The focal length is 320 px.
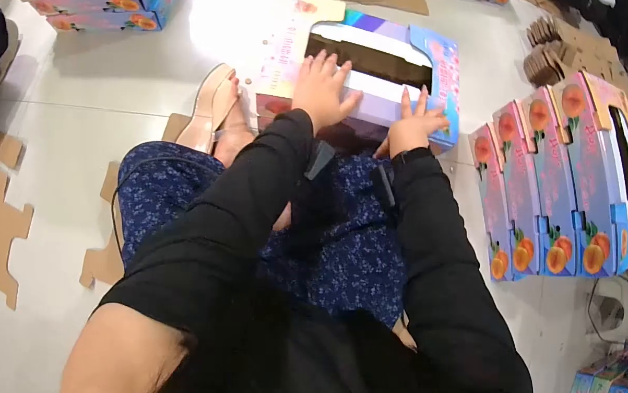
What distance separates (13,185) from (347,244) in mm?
846

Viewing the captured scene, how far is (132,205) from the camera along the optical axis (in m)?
0.47

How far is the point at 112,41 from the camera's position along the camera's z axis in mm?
674

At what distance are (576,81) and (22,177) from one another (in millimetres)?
1293

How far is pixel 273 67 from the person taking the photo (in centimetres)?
53.5

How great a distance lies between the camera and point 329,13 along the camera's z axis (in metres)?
0.55

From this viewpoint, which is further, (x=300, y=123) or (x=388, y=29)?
(x=388, y=29)

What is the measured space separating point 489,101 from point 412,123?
1.895 feet

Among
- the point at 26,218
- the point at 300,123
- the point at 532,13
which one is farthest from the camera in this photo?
the point at 532,13

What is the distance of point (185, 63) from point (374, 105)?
508mm

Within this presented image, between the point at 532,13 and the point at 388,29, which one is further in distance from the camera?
the point at 532,13

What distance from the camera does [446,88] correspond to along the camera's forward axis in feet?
1.93

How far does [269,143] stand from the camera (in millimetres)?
409

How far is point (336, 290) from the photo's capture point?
50.3 cm

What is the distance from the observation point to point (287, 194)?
41.0 cm

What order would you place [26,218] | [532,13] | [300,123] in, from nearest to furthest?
[300,123] → [26,218] → [532,13]

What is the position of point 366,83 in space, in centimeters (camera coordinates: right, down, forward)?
(10.0, -20.7, 56.3)

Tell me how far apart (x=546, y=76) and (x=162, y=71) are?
46.41 inches

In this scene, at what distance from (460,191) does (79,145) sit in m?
0.98

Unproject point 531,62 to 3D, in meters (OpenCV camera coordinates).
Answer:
(0.760, -0.428, 0.841)

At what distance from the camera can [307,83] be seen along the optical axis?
0.52 meters

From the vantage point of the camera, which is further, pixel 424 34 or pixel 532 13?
pixel 532 13

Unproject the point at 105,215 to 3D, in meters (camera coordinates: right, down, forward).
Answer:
(-0.467, 0.055, 0.611)
